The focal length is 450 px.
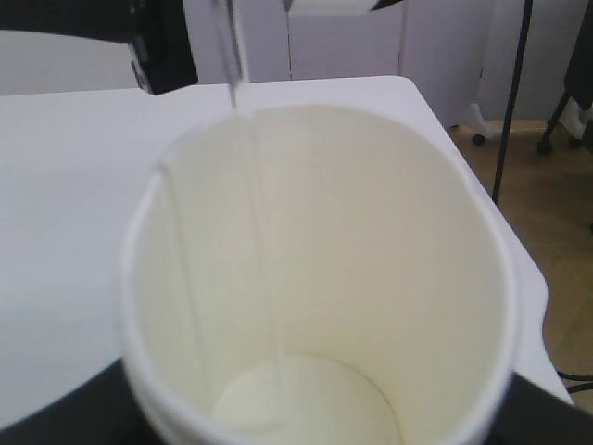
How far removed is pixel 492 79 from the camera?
1.796 metres

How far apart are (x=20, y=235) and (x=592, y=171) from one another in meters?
1.860

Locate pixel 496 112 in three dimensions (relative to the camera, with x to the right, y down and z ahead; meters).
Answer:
(0.826, -0.392, 1.901)

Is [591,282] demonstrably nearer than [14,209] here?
No

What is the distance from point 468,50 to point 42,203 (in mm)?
1641

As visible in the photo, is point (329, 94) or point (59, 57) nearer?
point (329, 94)

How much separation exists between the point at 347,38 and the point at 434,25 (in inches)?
12.05

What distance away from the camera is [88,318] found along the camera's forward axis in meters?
0.268

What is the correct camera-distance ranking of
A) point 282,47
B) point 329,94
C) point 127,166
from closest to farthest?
1. point 127,166
2. point 329,94
3. point 282,47

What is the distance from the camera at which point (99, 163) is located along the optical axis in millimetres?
427

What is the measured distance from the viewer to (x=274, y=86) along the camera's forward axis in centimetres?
56.5

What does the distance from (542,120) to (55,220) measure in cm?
198.3

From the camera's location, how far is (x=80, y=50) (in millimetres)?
735

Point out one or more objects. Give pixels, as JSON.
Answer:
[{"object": "stream", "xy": [251, 185]}, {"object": "cup", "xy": [389, 241]}]

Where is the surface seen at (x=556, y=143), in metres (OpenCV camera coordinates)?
(1.048, -0.259, 1.856)

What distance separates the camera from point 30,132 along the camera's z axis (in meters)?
0.494

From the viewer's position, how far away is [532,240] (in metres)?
1.375

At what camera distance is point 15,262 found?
0.313 meters
